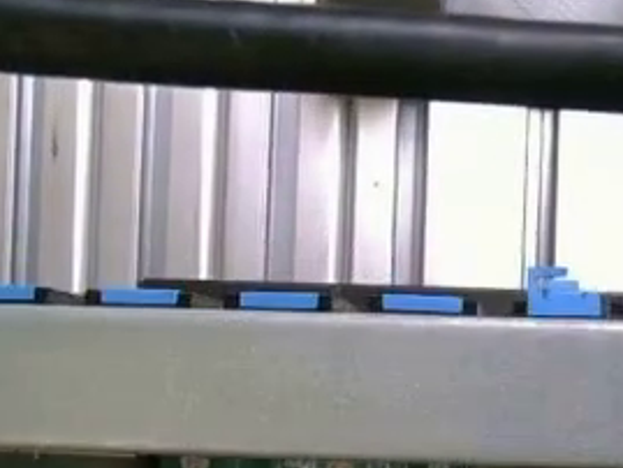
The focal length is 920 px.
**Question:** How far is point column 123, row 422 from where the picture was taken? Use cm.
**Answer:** Point column 123, row 422 sits about 10.8 centimetres away.

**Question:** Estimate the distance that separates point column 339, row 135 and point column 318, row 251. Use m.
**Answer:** That's roughly 0.035 metres.

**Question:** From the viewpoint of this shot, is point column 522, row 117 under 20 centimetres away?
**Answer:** No.

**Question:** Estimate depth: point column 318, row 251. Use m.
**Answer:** About 0.278 metres from the camera.

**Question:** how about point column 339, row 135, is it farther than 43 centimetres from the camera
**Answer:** No.

